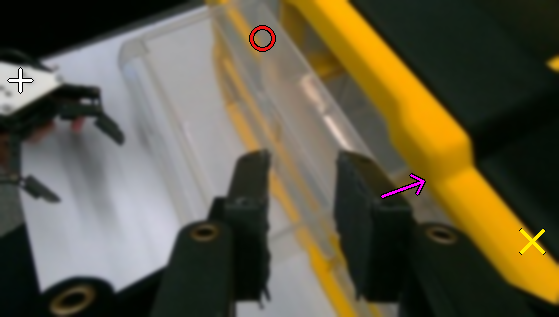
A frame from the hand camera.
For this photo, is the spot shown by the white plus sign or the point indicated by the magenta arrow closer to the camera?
the point indicated by the magenta arrow

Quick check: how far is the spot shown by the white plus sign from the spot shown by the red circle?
25.5 centimetres

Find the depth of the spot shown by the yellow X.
11.2 centimetres

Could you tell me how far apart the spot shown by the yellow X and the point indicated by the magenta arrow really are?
3.7 centimetres

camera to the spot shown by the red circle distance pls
20.0 centimetres

